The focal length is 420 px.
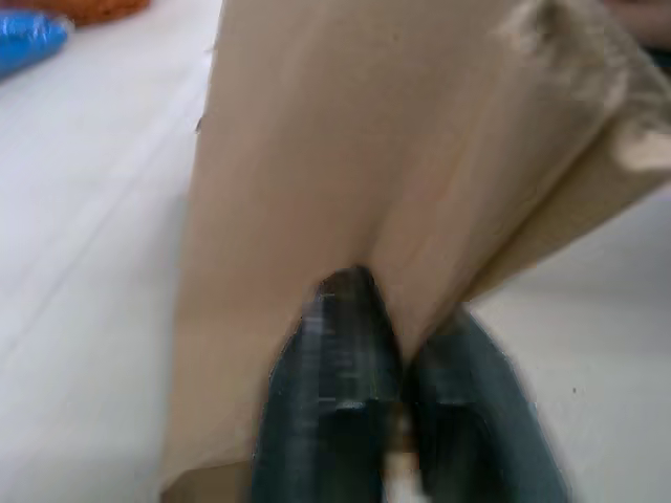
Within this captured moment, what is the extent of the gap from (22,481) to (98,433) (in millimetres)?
26

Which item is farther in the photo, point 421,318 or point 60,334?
point 60,334

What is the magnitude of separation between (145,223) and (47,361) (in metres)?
0.094

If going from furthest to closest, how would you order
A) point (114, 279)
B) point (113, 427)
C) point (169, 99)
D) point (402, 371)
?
point (169, 99) → point (114, 279) → point (113, 427) → point (402, 371)

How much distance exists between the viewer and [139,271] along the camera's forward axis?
22.1 centimetres

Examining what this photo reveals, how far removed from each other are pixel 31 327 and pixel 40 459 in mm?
70

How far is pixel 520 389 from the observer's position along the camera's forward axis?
6.0cm

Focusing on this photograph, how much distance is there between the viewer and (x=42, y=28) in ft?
1.443

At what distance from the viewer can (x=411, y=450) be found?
0.207 ft

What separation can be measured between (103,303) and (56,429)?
64mm

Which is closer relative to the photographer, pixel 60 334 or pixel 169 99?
pixel 60 334

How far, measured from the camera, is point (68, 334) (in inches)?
7.60

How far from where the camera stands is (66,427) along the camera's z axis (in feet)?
0.527

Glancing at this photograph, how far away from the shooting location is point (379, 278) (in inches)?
2.98

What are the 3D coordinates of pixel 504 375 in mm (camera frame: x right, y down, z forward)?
(25, 18, 60)

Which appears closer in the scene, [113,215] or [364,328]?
[364,328]

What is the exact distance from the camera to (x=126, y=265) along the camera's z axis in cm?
22.5

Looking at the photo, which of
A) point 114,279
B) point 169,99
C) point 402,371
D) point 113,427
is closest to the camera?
point 402,371

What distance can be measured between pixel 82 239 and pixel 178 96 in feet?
0.597

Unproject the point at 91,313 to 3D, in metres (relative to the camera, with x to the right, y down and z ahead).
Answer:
(-0.119, 0.031, 0.202)

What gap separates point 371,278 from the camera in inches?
3.06

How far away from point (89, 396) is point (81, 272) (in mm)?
80

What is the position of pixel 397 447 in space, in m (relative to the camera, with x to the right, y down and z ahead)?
(0.009, 0.029, 0.062)
